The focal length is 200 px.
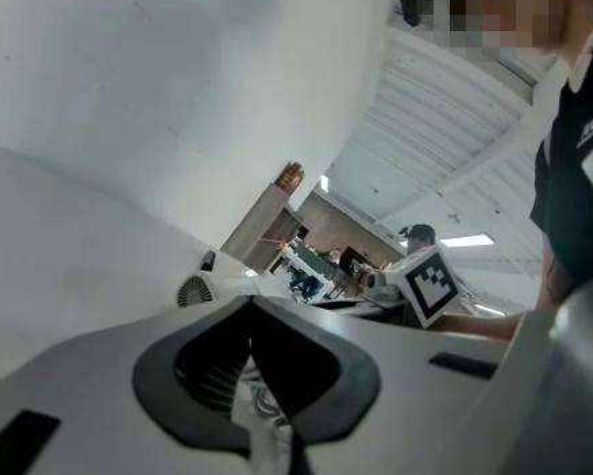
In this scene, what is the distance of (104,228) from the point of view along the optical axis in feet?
0.757

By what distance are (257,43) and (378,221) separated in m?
4.880

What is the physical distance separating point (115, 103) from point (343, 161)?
403.8cm

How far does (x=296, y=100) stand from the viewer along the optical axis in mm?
716

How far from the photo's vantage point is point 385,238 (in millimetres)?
4690

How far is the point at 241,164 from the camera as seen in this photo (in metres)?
0.696

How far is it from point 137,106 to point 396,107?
2.464 meters

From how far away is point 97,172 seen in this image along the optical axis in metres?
0.268

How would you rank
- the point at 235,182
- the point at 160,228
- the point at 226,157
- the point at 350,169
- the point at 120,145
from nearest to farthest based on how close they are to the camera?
1. the point at 120,145
2. the point at 160,228
3. the point at 226,157
4. the point at 235,182
5. the point at 350,169

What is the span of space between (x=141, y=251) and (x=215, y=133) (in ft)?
1.255

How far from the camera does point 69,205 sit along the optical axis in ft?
0.611

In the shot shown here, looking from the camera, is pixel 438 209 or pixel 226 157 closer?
pixel 226 157

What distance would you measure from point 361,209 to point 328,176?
110.7cm

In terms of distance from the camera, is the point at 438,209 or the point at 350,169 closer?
the point at 438,209

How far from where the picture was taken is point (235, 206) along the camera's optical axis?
0.879 m

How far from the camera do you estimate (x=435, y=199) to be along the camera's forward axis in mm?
2764

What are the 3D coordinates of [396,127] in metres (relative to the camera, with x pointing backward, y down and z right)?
(-2.215, -1.257, 1.268)

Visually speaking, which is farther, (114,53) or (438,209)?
(438,209)

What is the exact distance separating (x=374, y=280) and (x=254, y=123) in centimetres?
59.3

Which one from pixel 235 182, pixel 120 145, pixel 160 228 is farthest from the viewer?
pixel 235 182

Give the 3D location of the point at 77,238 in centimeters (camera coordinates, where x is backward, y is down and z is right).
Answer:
(-17.1, 1.6, -27.3)

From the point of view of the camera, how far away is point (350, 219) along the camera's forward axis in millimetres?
4758

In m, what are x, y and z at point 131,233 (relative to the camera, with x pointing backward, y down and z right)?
(-0.280, 0.004, -0.278)
